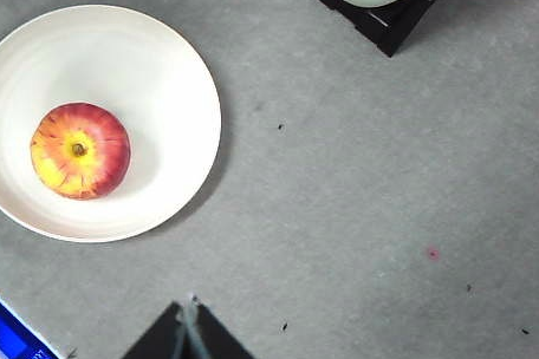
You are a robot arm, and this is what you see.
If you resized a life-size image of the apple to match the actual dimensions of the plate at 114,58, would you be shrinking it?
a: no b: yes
a
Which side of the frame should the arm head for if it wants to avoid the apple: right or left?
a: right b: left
a
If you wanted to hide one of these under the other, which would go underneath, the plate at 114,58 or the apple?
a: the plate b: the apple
b
